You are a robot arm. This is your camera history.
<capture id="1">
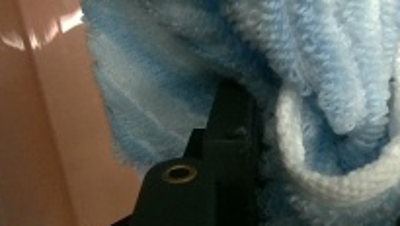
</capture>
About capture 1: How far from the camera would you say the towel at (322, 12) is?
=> 71 mm
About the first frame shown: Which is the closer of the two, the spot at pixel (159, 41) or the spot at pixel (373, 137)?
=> The spot at pixel (373, 137)
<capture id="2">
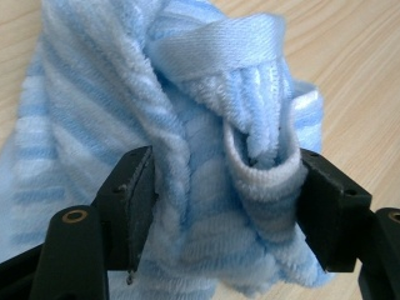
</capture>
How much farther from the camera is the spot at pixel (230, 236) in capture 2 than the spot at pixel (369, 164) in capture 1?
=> 21 mm
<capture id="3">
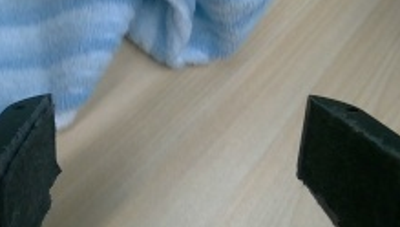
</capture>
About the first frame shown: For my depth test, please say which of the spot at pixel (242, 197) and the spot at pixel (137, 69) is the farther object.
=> The spot at pixel (137, 69)
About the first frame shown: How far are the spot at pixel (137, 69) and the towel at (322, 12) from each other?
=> 58 mm
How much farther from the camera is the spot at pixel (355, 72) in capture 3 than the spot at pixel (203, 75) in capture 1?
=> 139 mm
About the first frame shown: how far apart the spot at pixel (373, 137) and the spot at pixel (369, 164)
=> 7 mm
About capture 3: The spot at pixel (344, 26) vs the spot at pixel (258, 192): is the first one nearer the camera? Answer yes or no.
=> No
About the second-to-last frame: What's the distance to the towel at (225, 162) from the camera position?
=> 84 mm
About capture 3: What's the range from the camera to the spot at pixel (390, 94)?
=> 245 mm
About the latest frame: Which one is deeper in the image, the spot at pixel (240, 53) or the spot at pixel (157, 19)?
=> The spot at pixel (240, 53)
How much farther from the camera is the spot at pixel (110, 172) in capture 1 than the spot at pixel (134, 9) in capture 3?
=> 64 mm
